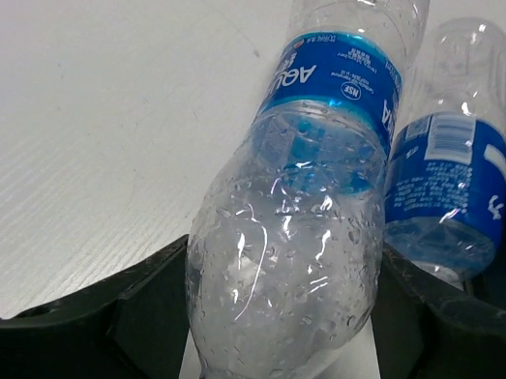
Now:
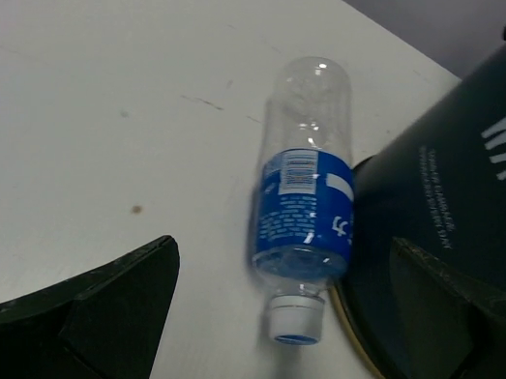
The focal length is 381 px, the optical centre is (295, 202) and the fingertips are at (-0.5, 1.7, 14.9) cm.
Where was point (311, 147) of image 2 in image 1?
[465, 114]
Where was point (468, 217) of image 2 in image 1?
out of view
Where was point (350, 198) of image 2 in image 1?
[505, 181]
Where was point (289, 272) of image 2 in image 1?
[425, 251]
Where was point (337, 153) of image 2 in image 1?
[495, 125]
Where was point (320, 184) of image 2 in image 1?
[477, 154]
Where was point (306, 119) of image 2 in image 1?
[461, 83]
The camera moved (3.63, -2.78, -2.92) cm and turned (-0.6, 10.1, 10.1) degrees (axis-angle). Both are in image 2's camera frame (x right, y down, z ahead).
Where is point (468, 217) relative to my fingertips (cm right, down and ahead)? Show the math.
Same point in image 1: out of view, so can't triangulate
Depth by eye ≈ 18.3 cm
Right of the camera = (x - centre x) * depth / focal length = (468 - 295) * 18.3 / 381 = 8.3 cm
Down from the camera = (y - centre y) * depth / focal length = (217 - 202) * 18.3 / 381 = 0.7 cm
From the fingertips = (right, down, depth) - fingertips = (8.3, 0.7, 18.3) - (-0.5, 1.7, 14.9) = (8.8, -1.0, 3.4) cm
Between the fingers? no
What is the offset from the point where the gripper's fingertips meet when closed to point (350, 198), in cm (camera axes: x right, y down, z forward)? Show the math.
Same point in image 1: (505, 181)
Lens distortion: small
Corrected for the turn = (505, 181) rotated by (0.6, -10.1, -10.1) degrees = (418, 150)
Parallax in x = 418 - 350 = 68 px
Pixels from centre = 418 - 295 = 123 px
Depth = (focal length * move right - pixels from centre * move ahead) / parallax = (381 * 3.63 - 123 * (-2.92)) / 68 = (1383.03 - (-359.16)) / 68 = 1742.19 / 68 = 25.6 cm
Right of the camera = (x - centre x) * depth / focal length = (350 - 295) * 25.6 / 381 = 3.7 cm
Down from the camera = (y - centre y) * depth / focal length = (198 - 202) * 25.6 / 381 = -0.3 cm
From the fingertips = (right, down, depth) - fingertips = (3.7, -0.3, 25.6) - (-0.5, 1.7, 14.9) = (4.2, -2.0, 10.7) cm
Between the fingers? no
